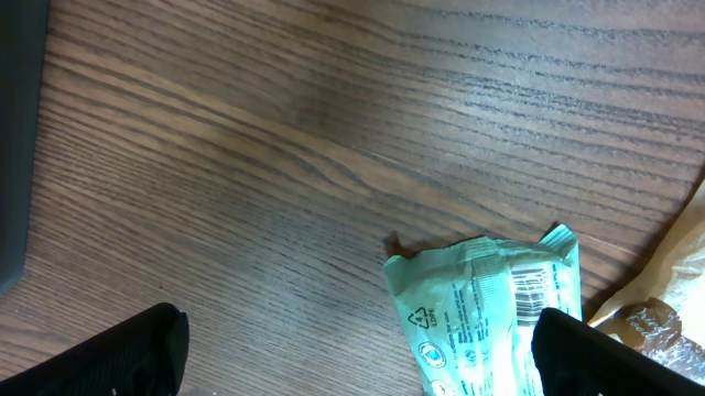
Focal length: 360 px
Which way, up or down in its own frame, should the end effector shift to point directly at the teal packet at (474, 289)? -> down
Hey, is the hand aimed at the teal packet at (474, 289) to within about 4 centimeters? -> no
